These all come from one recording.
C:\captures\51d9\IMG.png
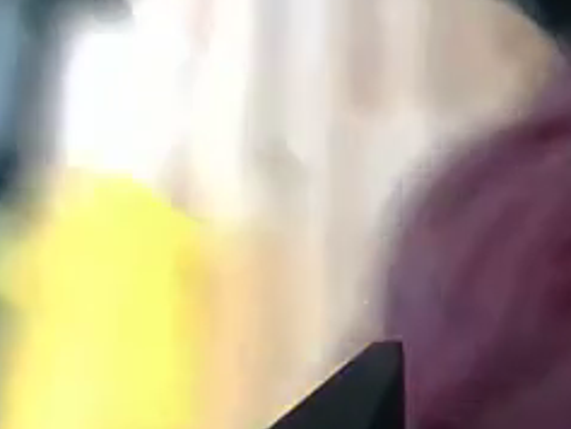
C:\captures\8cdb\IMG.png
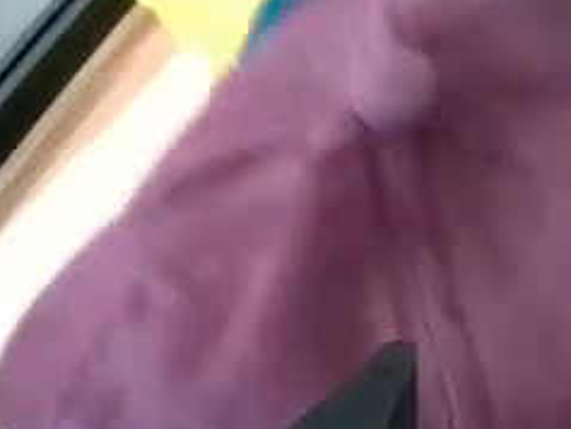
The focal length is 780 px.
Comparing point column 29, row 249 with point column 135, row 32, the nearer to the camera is point column 29, row 249.
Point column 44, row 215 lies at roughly 0.334m from the camera.
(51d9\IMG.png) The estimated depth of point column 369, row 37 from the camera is 0.404m.
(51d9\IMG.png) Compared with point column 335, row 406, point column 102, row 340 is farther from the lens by 0.335m.
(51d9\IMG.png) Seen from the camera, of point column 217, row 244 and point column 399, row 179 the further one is point column 217, row 244.
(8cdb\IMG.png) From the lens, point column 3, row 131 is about 0.360m away.
